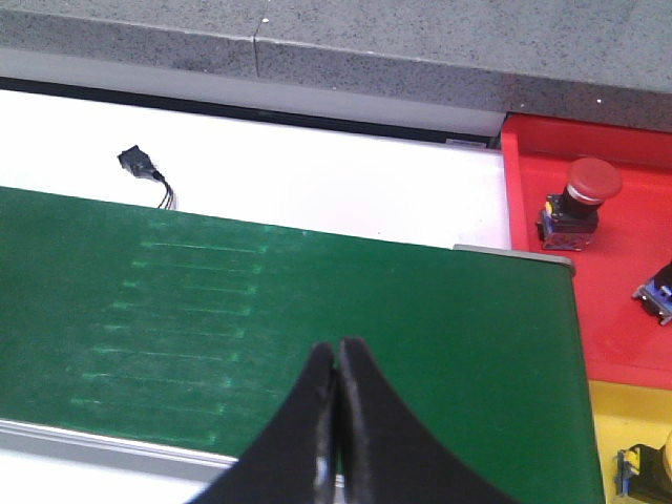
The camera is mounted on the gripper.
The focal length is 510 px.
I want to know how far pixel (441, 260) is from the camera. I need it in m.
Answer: 0.326 m
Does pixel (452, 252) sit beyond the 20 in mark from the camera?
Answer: no
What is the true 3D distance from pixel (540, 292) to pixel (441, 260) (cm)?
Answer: 6.1 cm
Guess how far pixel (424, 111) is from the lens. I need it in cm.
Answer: 47.0 cm
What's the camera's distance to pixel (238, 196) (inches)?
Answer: 17.4 in
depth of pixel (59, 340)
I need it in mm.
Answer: 288 mm
